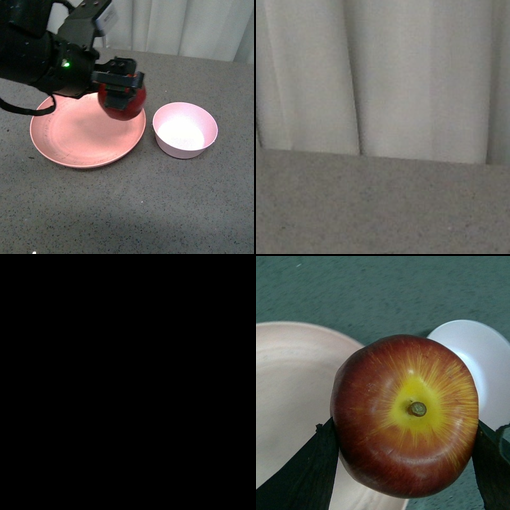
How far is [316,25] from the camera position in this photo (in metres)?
0.630

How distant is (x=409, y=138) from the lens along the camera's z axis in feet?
2.281

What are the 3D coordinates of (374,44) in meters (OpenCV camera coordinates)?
(-0.009, -0.102, 0.647)

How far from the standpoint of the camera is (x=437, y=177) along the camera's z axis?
0.656m

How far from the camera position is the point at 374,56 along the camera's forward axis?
2.149 ft

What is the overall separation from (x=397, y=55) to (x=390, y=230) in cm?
21.5

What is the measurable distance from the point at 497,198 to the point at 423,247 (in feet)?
0.409

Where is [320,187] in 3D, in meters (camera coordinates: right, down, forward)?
(-0.077, 0.077, 0.654)

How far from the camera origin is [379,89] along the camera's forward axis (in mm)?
675

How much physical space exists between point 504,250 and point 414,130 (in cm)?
22.1

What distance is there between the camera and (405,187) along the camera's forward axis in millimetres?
640

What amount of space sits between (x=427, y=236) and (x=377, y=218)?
0.066 meters

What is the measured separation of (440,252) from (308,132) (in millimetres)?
279

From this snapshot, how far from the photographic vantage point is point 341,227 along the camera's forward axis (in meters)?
0.581

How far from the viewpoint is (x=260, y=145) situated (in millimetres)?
764

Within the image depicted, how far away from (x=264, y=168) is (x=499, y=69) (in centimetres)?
33.6

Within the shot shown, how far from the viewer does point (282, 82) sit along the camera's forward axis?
68.1 centimetres

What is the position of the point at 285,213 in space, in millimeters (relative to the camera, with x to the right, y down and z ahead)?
(-113, 102, 614)
